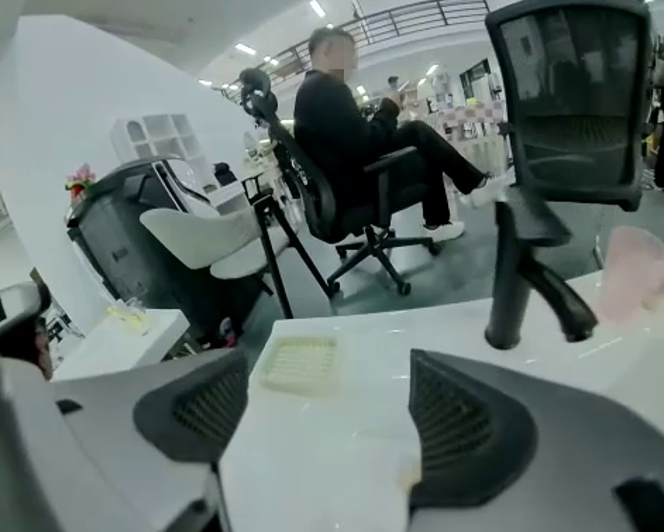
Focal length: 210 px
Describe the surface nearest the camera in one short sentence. It is a smooth, glossy white tabletop.
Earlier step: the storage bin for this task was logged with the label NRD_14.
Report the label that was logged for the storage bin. NRD_14
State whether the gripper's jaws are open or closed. The gripper's jaws are open, with a gap between them.
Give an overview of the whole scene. A bright indoor space is seen at a tilt over a white table, with the dark-tipped jaws of a gripper in the foreground and a pale yellow-green item on the tabletop. Beyond the table, a person in dark clothes sits on a black office chair, near a white chair and a large dark machine-like object. A white wall and a railing on an upper level are visible in the background.
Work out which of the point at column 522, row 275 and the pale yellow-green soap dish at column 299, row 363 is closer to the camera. The point at column 522, row 275 is nearer.
